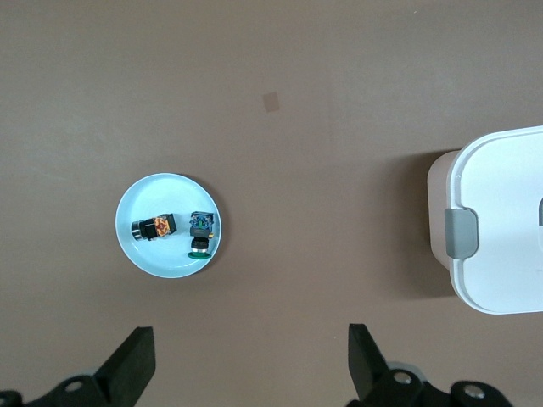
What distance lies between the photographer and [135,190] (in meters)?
0.562

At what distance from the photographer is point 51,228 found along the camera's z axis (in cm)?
59.2

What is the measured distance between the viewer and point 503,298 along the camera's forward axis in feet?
1.369

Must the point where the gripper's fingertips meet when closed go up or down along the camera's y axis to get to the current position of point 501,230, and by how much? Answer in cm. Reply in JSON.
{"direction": "up", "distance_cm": 3.4}

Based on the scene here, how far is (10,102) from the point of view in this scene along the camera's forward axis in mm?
560

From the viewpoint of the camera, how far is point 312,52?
1.724 feet

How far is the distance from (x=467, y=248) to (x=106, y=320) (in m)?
0.617

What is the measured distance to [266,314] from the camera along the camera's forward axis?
1.963 feet

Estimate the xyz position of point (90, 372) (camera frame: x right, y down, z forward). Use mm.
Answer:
(-357, 322, 633)

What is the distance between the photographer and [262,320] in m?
0.600

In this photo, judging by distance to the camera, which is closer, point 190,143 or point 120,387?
point 120,387

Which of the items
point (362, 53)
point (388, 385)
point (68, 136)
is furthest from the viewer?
point (68, 136)

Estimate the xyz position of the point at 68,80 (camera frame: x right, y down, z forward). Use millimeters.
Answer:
(-348, -215, 549)

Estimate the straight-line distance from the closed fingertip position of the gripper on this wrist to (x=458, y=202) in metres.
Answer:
0.346

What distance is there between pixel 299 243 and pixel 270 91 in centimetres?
26.2

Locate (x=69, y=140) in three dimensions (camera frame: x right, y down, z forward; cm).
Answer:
(-35.4, -11.6, 56.5)

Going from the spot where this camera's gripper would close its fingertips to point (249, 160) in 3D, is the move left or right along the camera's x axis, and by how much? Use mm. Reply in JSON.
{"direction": "left", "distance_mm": 31}

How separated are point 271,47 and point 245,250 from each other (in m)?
0.341

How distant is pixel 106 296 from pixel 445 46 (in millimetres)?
725

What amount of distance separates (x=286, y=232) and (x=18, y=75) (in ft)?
1.730

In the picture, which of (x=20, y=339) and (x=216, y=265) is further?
(x=20, y=339)

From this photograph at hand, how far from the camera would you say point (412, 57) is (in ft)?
1.707

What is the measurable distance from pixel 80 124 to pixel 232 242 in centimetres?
33.3

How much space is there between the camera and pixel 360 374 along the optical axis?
5.03 inches

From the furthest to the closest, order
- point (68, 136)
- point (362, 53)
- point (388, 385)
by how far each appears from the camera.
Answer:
point (68, 136)
point (362, 53)
point (388, 385)

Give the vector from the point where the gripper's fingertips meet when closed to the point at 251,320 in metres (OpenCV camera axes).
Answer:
(-0.031, 0.146, 0.437)
